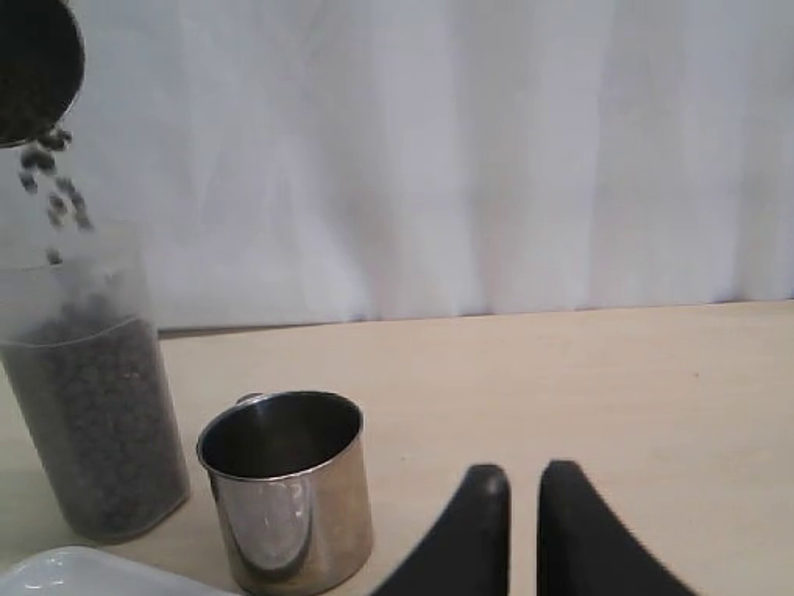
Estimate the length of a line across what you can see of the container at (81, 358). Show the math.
True span ≈ 16.8 cm
Edges: (59, 251), (119, 540)
Span in pixels = sqrt((119 - 59)^2 + (540 - 251)^2) = 295 px
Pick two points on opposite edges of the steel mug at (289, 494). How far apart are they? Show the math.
True span ≈ 7.5 cm
Edges: (215, 501), (366, 488)
Span in pixels = sqrt((366 - 215)^2 + (501 - 488)^2) = 152 px
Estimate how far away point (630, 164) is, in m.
0.672
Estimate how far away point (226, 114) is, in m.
0.633
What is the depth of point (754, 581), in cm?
41.0
